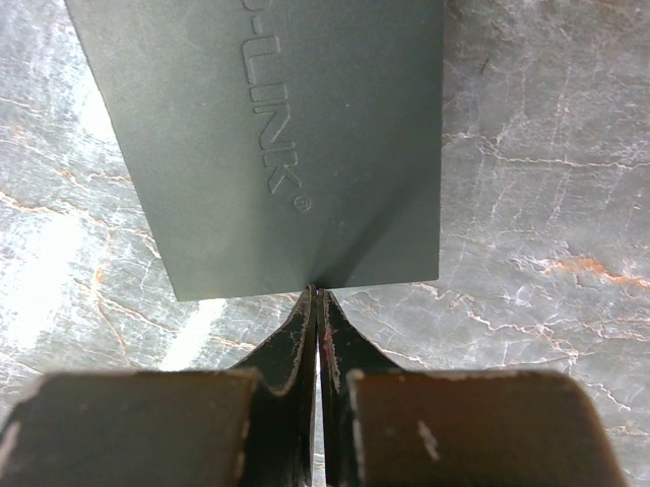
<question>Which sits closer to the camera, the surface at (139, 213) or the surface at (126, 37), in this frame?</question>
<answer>The surface at (126, 37)</answer>
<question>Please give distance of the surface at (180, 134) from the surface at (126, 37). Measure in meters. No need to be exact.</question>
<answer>About 0.03 m</answer>
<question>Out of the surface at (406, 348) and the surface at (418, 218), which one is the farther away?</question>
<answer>The surface at (406, 348)</answer>
